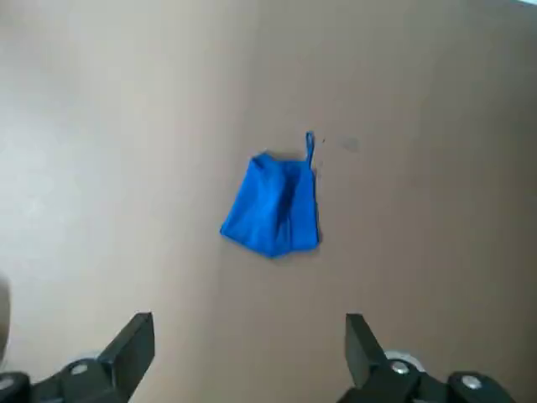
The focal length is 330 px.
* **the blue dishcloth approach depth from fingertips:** 36.6 centimetres.
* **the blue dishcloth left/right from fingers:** Right by 1.0 centimetres.
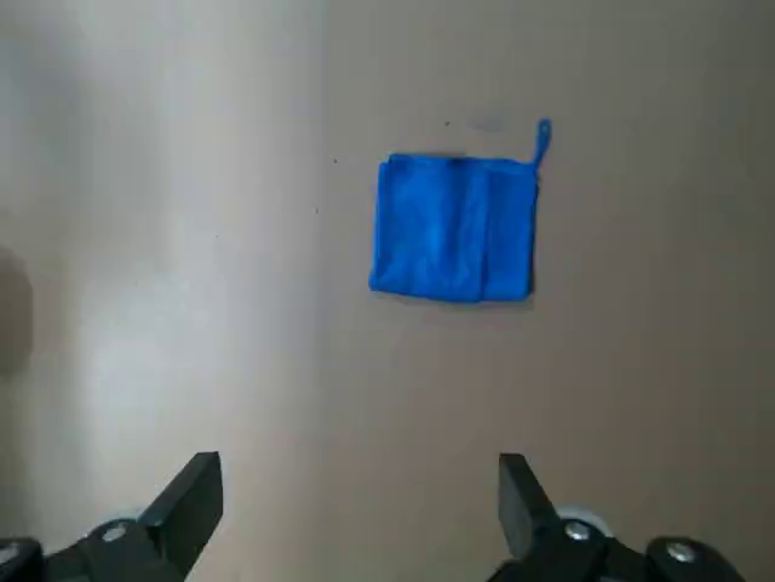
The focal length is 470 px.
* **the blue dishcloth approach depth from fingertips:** 35.5 centimetres.
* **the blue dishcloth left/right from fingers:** Right by 7.8 centimetres.
